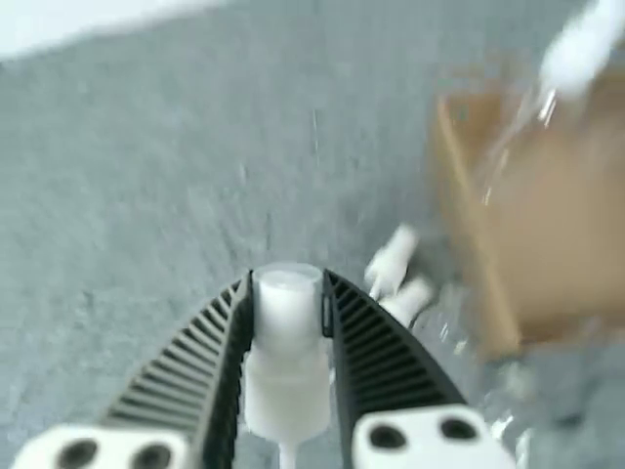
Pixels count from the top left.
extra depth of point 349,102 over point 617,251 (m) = 0.113
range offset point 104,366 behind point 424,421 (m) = 0.248
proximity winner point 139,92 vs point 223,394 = point 223,394
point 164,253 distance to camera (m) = 0.352
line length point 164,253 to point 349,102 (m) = 0.212
